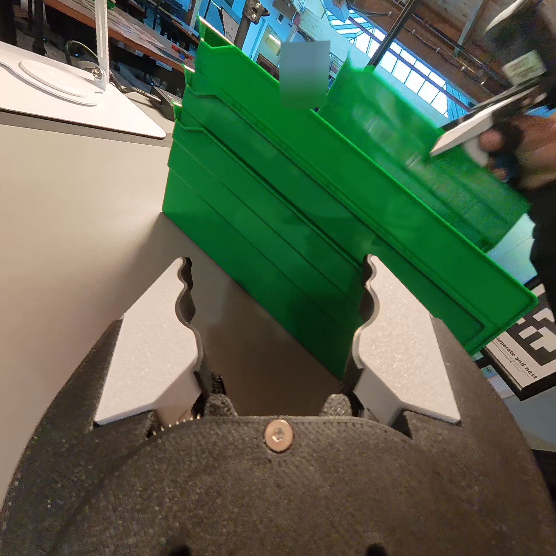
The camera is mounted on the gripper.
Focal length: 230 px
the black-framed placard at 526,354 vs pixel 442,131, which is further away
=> the black-framed placard at 526,354
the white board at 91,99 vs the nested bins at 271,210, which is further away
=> the white board
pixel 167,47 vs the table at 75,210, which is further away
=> pixel 167,47
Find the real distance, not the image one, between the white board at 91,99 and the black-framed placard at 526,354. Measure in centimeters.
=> 108.0 cm
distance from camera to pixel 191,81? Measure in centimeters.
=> 16.7 cm
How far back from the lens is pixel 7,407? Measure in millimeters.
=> 102 mm
